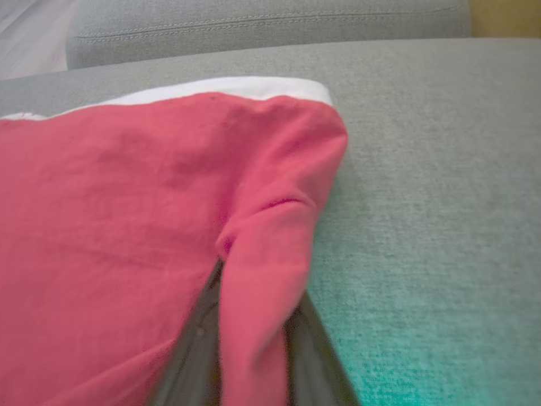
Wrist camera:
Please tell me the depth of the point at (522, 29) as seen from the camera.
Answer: 36.0 cm
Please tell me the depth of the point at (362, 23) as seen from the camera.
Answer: 33.8 cm
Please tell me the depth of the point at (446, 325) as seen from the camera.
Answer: 9.0 cm
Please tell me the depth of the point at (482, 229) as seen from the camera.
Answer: 11.1 cm
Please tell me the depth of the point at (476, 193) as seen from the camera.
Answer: 12.2 cm
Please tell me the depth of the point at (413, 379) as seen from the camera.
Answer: 8.1 cm
